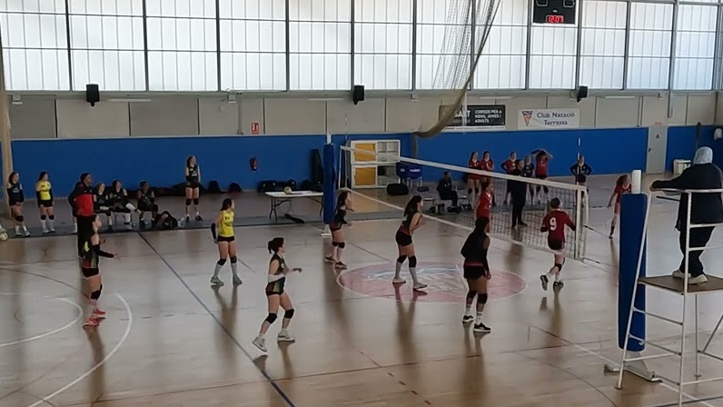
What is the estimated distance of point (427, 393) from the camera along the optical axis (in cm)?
971

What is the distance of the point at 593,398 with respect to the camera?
9.64m

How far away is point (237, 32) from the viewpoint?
103ft

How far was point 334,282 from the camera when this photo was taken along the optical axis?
51.4 ft

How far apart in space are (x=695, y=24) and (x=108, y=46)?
1091 inches

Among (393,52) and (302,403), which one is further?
(393,52)

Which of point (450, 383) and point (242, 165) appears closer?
point (450, 383)

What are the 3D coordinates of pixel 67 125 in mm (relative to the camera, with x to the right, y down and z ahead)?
(-10605, -2801, 28805)

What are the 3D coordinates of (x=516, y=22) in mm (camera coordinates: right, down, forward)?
(6831, -7998, 36354)

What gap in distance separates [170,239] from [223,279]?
16.7 feet

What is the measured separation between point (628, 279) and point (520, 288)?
17.0 feet

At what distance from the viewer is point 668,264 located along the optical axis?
57.8 feet

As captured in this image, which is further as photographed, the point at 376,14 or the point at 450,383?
the point at 376,14

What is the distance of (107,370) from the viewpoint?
1041cm

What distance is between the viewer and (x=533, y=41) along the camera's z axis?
121 ft

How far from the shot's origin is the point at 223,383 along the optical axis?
996cm

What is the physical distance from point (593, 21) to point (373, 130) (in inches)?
482

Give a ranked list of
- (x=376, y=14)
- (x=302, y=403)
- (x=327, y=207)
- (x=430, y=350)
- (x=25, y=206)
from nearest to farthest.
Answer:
(x=302, y=403), (x=430, y=350), (x=327, y=207), (x=25, y=206), (x=376, y=14)

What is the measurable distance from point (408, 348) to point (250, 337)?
93.8 inches

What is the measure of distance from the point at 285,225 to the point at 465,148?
14.9 meters

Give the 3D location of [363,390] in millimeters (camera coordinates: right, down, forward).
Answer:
(27, 2289, 9793)

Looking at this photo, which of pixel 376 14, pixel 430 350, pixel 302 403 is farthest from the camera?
pixel 376 14

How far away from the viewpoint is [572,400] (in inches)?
376
